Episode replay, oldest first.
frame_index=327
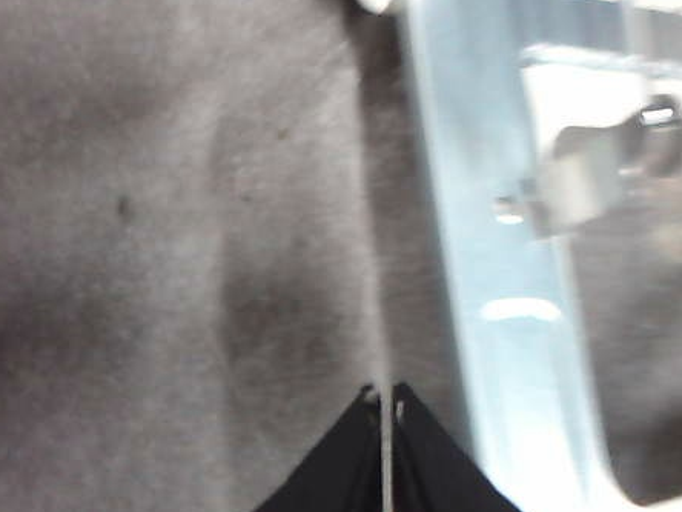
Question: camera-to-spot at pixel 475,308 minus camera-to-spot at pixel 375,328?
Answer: -34 mm

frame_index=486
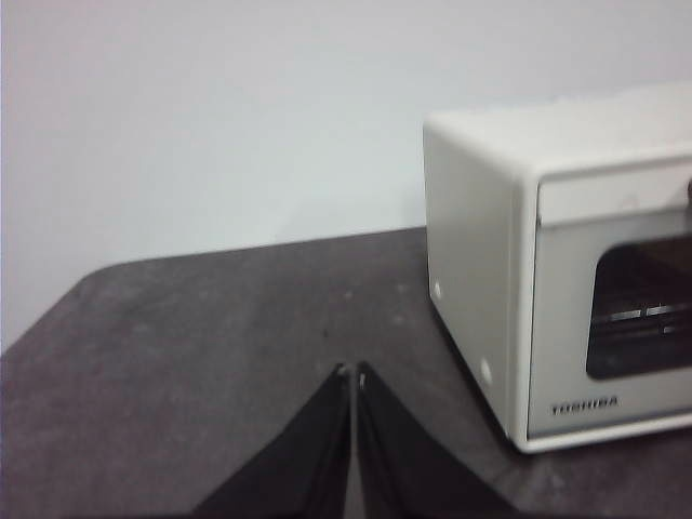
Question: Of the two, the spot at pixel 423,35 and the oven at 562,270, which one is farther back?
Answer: The spot at pixel 423,35

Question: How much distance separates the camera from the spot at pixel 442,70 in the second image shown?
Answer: 663 mm

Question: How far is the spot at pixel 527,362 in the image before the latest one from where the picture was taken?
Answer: 145 mm

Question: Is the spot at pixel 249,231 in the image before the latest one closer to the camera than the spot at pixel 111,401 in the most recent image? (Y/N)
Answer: Y

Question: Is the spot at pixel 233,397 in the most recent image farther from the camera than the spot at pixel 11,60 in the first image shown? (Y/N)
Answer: Y

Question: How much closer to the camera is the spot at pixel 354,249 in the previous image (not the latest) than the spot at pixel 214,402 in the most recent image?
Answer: 235 mm

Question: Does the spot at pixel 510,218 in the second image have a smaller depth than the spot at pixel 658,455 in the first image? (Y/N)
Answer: N

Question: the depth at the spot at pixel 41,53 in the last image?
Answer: 621 mm

